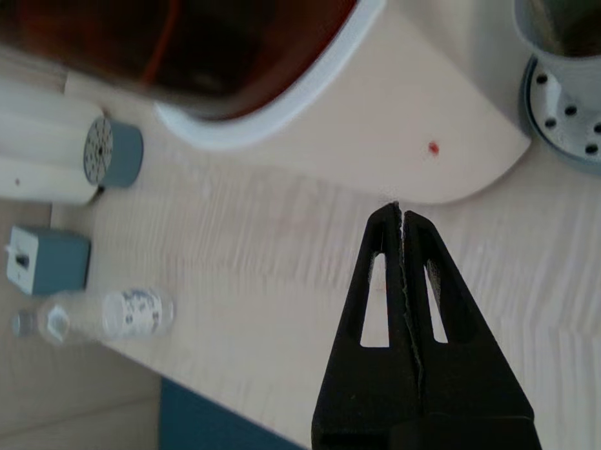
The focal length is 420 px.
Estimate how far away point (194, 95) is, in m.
0.184
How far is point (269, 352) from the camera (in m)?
0.508
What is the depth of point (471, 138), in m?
0.269
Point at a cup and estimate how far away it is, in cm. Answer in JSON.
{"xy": [596, 70], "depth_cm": 19.7}
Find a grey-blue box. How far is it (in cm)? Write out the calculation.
Pixel: (48, 261)
Endpoints: (7, 257), (88, 267)
Size in the image = √((88 - 7)² + (267 - 257)²) = 82 px
Real size ≈ 14.9 cm
Depth = focal length × real size / size in the image = 420 × 14.9 / 82 = 76.3 cm
